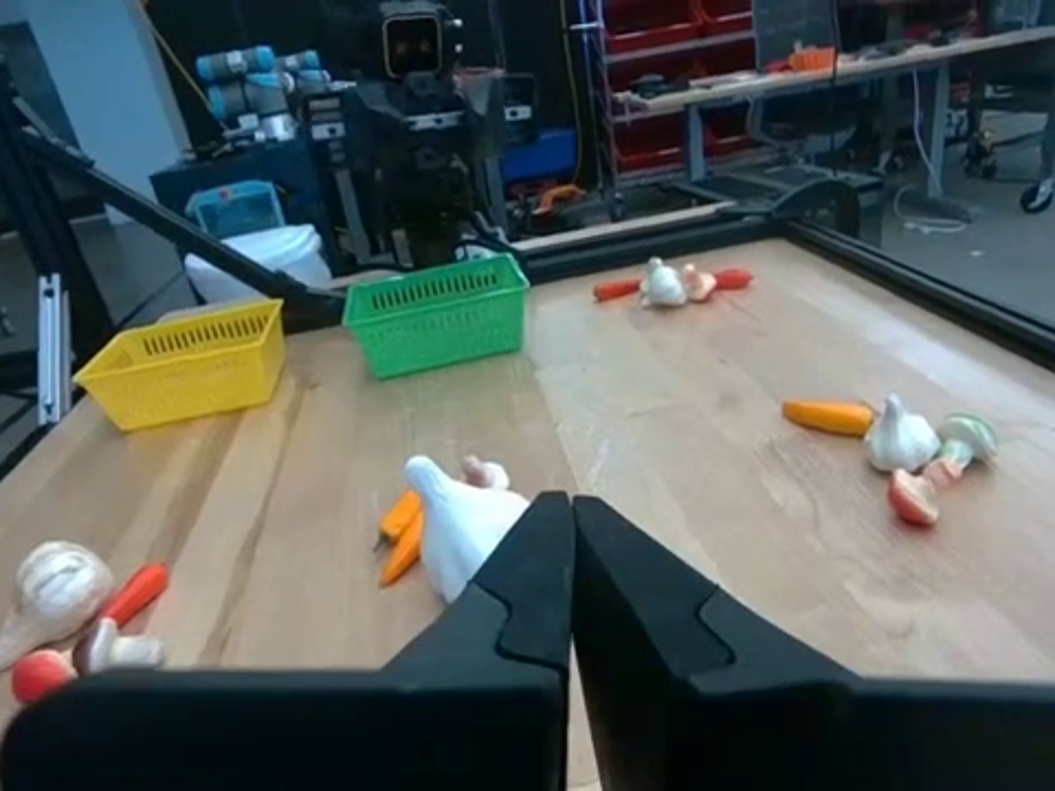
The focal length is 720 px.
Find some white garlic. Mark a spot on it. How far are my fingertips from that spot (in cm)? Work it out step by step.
Where the fingertips would meet: at (579, 521), depth ≈ 10.9 cm
White garlic: at (904, 440), depth ≈ 35.7 cm
Forward = object depth − fingertip depth = 35.7 − 10.9 = 24.8 cm
Right of the fingertips ≈ 18.8 cm
Down from the fingertips ≈ 0.2 cm
Straight-line distance = √(forward² + right² + down²) = √(24.8² + 18.8² + 0.2²) = 31.1 cm
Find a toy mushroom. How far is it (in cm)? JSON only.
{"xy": [968, 436], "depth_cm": 35.5}
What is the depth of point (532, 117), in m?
0.57
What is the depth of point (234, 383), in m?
0.57
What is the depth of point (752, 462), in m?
0.40
